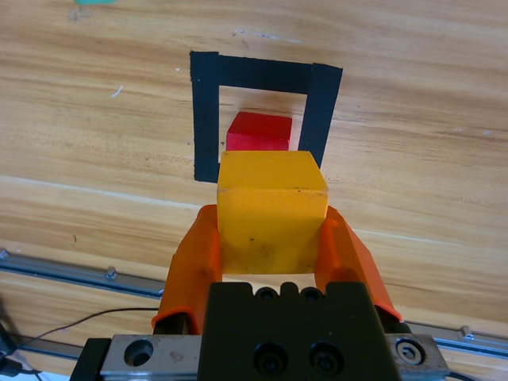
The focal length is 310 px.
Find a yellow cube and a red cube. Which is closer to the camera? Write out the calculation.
Yellow cube: pixel (271, 210), depth ≈ 12.3 cm
Red cube: pixel (259, 132), depth ≈ 20.0 cm
Depths: 12.3 < 20.0
Closer to the camera: yellow cube
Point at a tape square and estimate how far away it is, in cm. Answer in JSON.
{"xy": [205, 119], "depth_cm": 23.5}
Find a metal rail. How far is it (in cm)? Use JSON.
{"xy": [71, 274], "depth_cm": 35.1}
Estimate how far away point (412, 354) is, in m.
0.077
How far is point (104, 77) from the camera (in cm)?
22.8
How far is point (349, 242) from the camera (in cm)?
11.2
